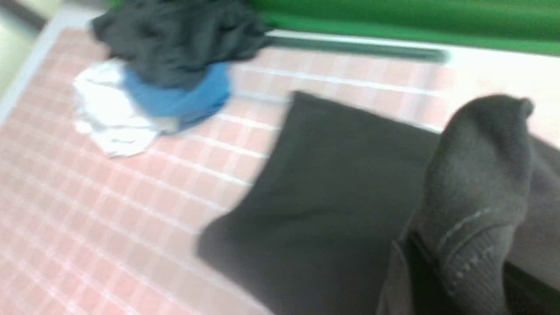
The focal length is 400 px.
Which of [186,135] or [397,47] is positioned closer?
[397,47]

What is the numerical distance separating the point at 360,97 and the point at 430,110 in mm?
78

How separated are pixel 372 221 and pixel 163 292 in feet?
0.85

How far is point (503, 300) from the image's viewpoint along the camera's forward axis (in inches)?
3.23

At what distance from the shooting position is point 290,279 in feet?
1.31

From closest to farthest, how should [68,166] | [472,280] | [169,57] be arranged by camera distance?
[472,280], [169,57], [68,166]

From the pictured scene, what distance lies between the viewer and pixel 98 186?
23.38 inches

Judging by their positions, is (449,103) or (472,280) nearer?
(472,280)

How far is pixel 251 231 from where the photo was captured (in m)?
0.44

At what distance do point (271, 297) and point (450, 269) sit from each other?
0.33 meters

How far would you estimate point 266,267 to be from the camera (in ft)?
1.36

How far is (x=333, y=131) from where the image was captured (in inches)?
17.31

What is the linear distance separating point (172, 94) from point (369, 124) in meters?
0.25

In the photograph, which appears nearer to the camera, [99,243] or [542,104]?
[542,104]

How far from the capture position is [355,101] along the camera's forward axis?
1.460ft

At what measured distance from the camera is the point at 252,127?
19.68 inches

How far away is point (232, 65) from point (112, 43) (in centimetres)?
16.3

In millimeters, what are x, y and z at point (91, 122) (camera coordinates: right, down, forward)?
(-313, -67, 635)

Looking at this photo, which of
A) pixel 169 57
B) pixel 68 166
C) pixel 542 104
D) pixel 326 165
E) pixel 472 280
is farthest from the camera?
pixel 68 166

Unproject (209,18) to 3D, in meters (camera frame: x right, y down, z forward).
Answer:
(-0.101, -0.189, 0.515)

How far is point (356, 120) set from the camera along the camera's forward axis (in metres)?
0.43

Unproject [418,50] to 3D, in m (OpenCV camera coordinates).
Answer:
(0.143, -0.126, 0.436)
